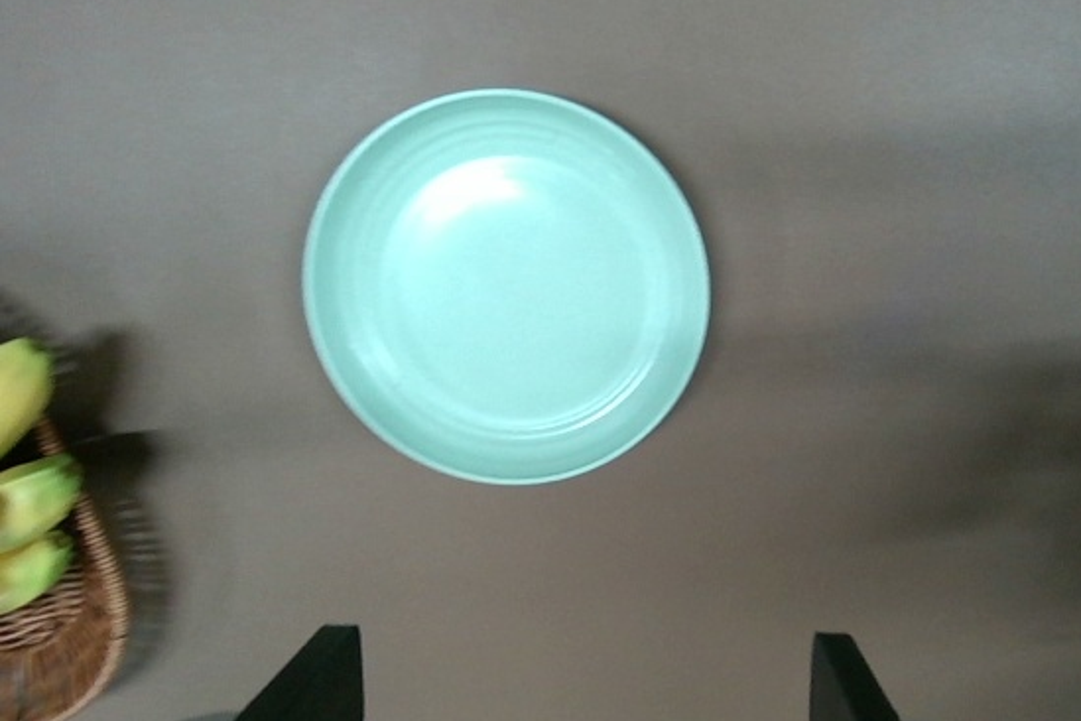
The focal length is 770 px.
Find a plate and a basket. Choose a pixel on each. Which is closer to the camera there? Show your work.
Plate: pixel (505, 268), depth ≈ 39.0 cm
Basket: pixel (63, 643), depth ≈ 44.9 cm
Comparison: 39.0 < 44.9
Closer to the camera: plate
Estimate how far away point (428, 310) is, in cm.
39.5
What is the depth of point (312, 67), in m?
0.364
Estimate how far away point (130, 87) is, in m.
0.365
